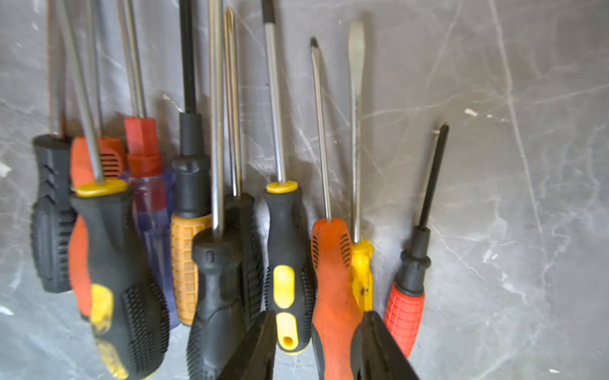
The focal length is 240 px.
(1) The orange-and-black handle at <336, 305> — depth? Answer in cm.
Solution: 11.8 cm
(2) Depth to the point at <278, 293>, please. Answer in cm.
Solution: 11.8 cm
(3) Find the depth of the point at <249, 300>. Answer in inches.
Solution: 4.8 in
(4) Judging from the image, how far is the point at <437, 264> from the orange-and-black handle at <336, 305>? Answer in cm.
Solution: 6.6 cm
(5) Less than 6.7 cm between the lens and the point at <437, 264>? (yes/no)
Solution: no
